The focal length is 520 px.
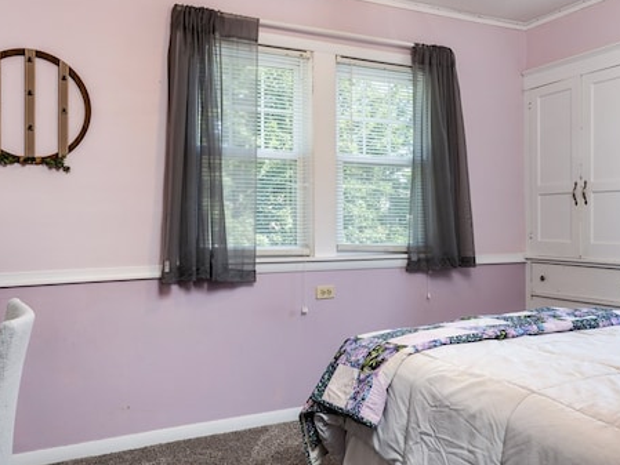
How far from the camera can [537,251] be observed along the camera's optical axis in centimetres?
376

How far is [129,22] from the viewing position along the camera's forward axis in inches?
102

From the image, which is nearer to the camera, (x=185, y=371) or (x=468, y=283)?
(x=185, y=371)

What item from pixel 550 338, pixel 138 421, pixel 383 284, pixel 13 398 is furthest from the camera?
pixel 383 284

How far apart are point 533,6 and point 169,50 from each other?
96.1 inches

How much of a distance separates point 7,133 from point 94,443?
156 centimetres

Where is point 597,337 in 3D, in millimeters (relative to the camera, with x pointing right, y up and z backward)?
(1012, -369, -1896)

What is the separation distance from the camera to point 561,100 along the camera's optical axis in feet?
11.7

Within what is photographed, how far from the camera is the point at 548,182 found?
3.66m

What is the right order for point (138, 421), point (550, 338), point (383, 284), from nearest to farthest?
point (550, 338), point (138, 421), point (383, 284)

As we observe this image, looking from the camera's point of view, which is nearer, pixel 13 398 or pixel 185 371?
pixel 13 398

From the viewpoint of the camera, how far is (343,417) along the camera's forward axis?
1812mm

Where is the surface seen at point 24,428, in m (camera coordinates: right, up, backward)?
(-1.35, -0.92, -2.41)

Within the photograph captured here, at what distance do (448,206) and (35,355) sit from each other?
2479mm

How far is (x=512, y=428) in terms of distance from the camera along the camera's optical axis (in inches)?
50.4

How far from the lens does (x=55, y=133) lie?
2456 millimetres

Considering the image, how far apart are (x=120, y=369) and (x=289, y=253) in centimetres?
111

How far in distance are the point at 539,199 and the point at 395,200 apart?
1123 mm

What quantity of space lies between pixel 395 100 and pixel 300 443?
2139 millimetres

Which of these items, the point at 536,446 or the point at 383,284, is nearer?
the point at 536,446

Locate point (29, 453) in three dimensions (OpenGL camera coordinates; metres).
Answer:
(-1.32, -1.04, -2.41)

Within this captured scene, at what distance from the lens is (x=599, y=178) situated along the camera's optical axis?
3337 millimetres

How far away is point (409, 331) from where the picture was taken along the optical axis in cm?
194
